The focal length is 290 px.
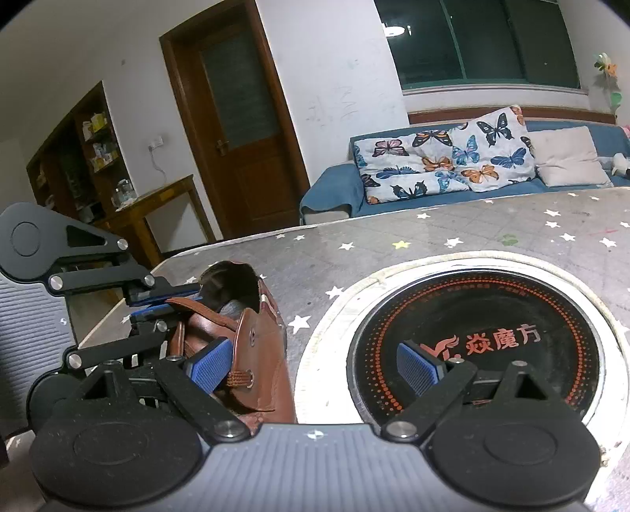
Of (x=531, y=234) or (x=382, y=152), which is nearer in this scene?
(x=531, y=234)

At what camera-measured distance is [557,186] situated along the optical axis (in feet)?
4.02

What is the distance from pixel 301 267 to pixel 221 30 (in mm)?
2497

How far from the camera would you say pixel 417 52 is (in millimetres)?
1932

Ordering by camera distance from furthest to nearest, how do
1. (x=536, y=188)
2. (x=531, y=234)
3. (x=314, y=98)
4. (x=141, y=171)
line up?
1. (x=141, y=171)
2. (x=314, y=98)
3. (x=536, y=188)
4. (x=531, y=234)

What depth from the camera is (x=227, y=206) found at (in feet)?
7.97

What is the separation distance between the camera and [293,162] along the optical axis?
6.616 feet

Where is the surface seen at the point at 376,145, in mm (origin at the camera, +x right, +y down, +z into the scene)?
(373, -779, 1642)

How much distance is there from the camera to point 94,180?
7.941 ft

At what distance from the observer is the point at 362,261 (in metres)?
0.39

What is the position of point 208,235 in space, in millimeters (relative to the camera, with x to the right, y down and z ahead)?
(-961, -331, 2484)

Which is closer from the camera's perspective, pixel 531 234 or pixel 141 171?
pixel 531 234

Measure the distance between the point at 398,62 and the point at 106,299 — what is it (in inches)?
143.95

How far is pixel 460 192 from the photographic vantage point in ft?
4.71

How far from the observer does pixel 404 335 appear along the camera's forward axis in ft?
0.83

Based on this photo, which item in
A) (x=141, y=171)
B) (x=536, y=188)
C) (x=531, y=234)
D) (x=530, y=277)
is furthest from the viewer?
(x=141, y=171)

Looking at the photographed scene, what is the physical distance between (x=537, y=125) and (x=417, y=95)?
1.06m

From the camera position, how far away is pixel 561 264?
25.3 cm

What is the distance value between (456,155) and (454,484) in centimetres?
181.8

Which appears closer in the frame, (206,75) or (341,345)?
(341,345)

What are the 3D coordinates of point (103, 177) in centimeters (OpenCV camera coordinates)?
(-237.1, -107.0, 249.8)

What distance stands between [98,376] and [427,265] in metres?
0.34

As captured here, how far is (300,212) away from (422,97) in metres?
1.72
